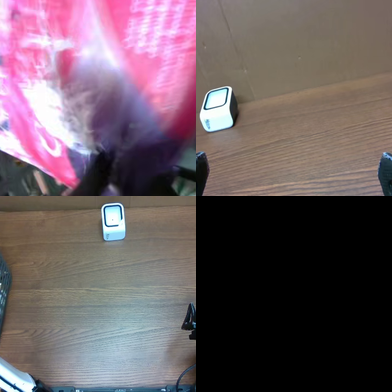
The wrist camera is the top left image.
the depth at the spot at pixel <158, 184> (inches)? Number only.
2.5
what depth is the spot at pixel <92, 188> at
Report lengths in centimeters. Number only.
7.1
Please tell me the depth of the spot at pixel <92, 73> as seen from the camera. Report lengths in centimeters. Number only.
8.3
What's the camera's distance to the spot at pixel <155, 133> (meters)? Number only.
0.076
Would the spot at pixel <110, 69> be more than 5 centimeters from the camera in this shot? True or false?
true
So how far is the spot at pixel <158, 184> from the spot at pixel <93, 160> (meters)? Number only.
0.033
